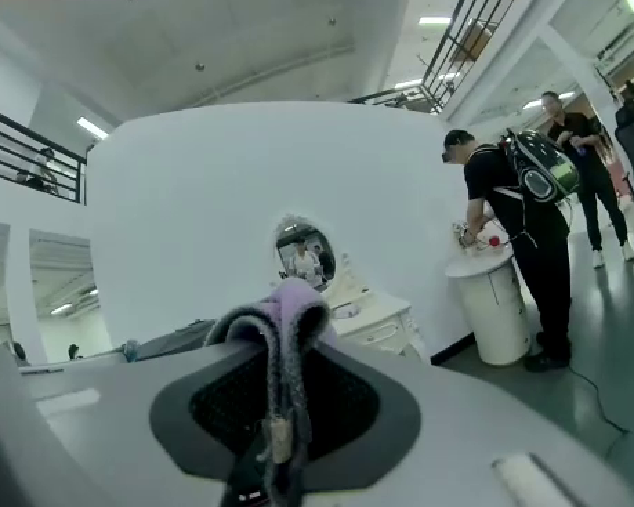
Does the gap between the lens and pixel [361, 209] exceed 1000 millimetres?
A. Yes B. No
A.
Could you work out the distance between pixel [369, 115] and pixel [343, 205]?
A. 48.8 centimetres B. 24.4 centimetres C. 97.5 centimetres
C.
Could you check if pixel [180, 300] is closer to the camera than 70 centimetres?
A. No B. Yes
A.
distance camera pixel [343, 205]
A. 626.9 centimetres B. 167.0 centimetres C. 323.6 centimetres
B.
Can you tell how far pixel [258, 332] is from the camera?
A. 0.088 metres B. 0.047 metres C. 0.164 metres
A.
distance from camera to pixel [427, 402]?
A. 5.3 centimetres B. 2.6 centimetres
A.
